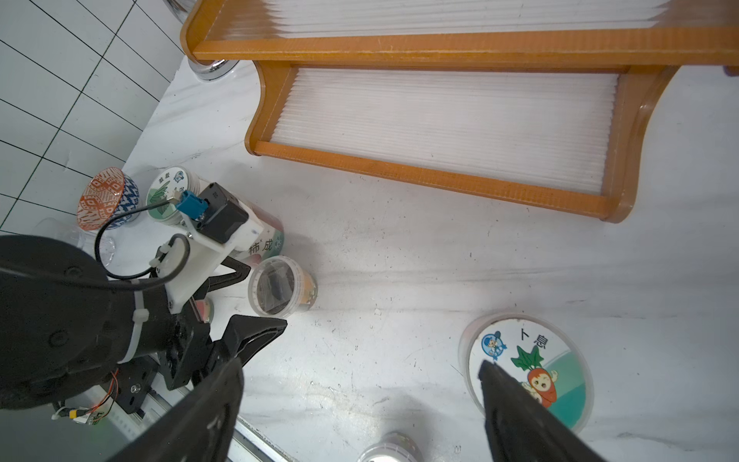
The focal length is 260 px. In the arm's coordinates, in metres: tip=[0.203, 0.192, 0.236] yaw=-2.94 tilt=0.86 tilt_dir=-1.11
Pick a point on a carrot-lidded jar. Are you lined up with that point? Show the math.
Carrot-lidded jar: pixel (531, 360)
Spot straight below the gripper: (415, 349)
Error right in the picture ~ 0.093 m
Error up in the picture ~ -0.002 m
Picture right, in the arm's axes = (cos(yaw), sin(yaw)) = (cos(-2.94), sin(-2.94)) = (-0.980, -0.200)
Picture up, in the arm's axes = (-sin(yaw), cos(yaw)) = (0.200, -0.980)
Move = error right * picture right + error up * picture up = 0.093 * (-0.980, -0.200) + (-0.002) * (0.200, -0.980) = (-0.092, -0.017) m
Target = tip + move = (0.203, 0.192) + (-0.092, -0.017) = (0.111, 0.175) m
Length of the move = sqrt((-0.092)**2 + (-0.017)**2) = 0.094 m
Lined up (within 0.02 m)? 0.094 >= 0.02, so no
